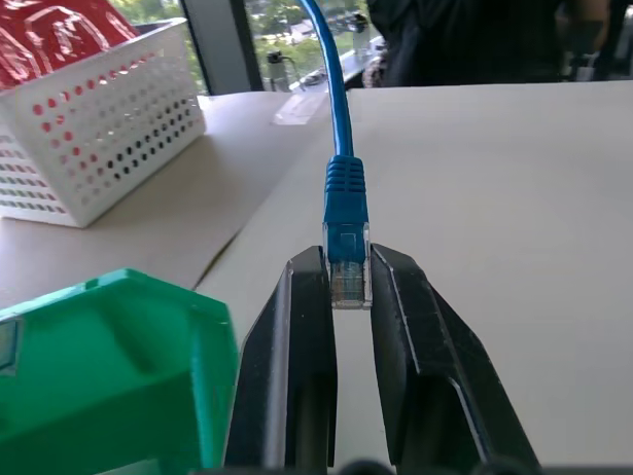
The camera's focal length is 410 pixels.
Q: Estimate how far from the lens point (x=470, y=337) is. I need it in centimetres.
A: 6.7 centimetres.
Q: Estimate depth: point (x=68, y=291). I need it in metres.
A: 0.186 metres.
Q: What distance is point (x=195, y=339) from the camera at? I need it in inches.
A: 7.7 inches.
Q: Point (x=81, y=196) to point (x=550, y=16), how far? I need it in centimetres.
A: 99.0 centimetres.
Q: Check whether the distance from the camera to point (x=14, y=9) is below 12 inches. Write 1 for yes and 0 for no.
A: 0
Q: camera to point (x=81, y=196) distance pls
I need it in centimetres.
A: 37.9 centimetres.
